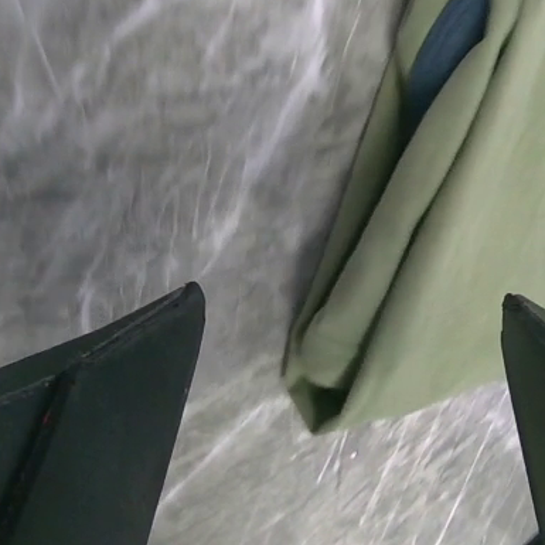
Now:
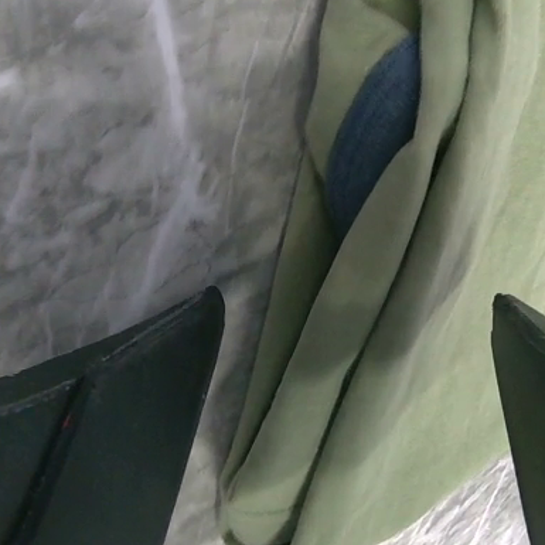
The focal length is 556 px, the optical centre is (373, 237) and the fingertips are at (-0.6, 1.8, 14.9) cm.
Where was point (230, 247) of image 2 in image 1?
[330, 123]
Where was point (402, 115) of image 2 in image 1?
[474, 25]
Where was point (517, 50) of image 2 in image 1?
out of view
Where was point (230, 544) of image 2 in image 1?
[294, 394]
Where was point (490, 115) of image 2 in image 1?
[533, 35]
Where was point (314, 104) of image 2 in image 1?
[409, 17]
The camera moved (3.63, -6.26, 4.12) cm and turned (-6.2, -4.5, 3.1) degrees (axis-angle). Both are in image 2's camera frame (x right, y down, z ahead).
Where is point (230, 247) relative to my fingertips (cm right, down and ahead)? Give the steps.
Match in image 1: (330, 123)
Lens distortion: small
Corrected for the turn = (330, 123) rotated by (6.2, 4.5, -3.1) degrees = (365, 61)
Parallax in y = 61 - 247 = -186 px
Pixels from centre = 61 - 237 = -176 px
Depth = (focal length * move down - pixels from centre * move ahead) / parallax = (556 * (-6.26) - (-176) * 4.12) / (-186) = (-3480.56 - (-725.12)) / (-186) = -2755.44 / (-186) = 14.8 cm
Right of the camera = (x - centre x) * depth / focal length = (230 - 373) * 14.8 / 556 = -3.8 cm
Down from the camera = (y - centre y) * depth / focal length = (247 - 237) * 14.8 / 556 = 0.3 cm
From the fingertips = (right, down, depth) - fingertips = (-3.8, 0.3, 14.8) - (-0.6, 1.8, 14.9) = (-3.2, -1.5, -0.1) cm
Would closing now pinch that exact spot? maybe
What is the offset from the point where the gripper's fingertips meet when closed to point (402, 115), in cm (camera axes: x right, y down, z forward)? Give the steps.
Match in image 1: (474, 25)
Lens distortion: small
Corrected for the turn = (474, 25) rotated by (6.2, 4.5, -3.1) degrees = (512, -59)
Parallax in y = -59 - 115 = -174 px
Pixels from centre = -59 - 237 = -296 px
Depth = (focal length * move down - pixels from centre * move ahead) / parallax = (556 * (-6.26) - (-296) * 4.12) / (-174) = (-3480.56 - (-1219.52)) / (-174) = -2261.04 / (-174) = 13.0 cm
Right of the camera = (x - centre x) * depth / focal length = (402 - 373) * 13.0 / 556 = 0.7 cm
Down from the camera = (y - centre y) * depth / focal length = (115 - 237) * 13.0 / 556 = -2.9 cm
From the fingertips = (right, down, depth) - fingertips = (0.7, -2.9, 13.0) - (-0.6, 1.8, 14.9) = (1.3, -4.7, -1.9) cm
Would closing now pinch that exact spot? no
